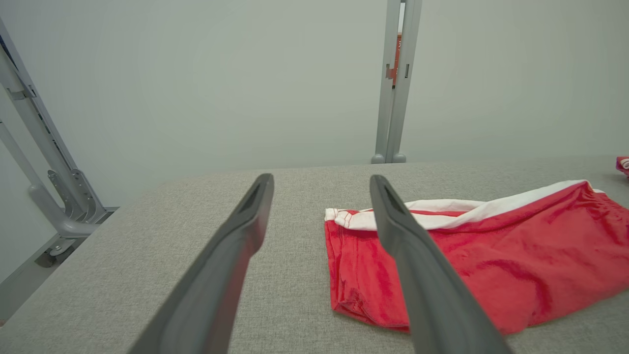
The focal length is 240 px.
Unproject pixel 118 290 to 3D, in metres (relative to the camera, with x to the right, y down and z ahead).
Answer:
(-0.201, 0.125, 0.239)

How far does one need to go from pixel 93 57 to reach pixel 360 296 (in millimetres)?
829

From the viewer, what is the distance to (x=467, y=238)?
9.85 inches

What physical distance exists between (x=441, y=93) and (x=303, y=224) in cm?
58.2

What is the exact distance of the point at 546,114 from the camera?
688 millimetres

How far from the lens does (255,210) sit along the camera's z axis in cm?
8.1

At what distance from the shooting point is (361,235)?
0.27 meters

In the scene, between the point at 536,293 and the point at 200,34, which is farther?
the point at 200,34

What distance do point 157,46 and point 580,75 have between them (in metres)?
1.14

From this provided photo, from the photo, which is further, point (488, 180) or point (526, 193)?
point (488, 180)

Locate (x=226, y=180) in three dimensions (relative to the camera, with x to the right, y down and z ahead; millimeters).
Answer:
(-152, 19, 421)

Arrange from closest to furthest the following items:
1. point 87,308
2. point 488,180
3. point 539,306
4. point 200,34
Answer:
point 539,306 → point 87,308 → point 488,180 → point 200,34

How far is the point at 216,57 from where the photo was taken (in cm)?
60.9

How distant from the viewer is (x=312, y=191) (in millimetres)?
366

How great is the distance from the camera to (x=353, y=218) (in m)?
0.27

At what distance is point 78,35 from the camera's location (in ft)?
1.87

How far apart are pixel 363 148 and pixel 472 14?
1.394ft
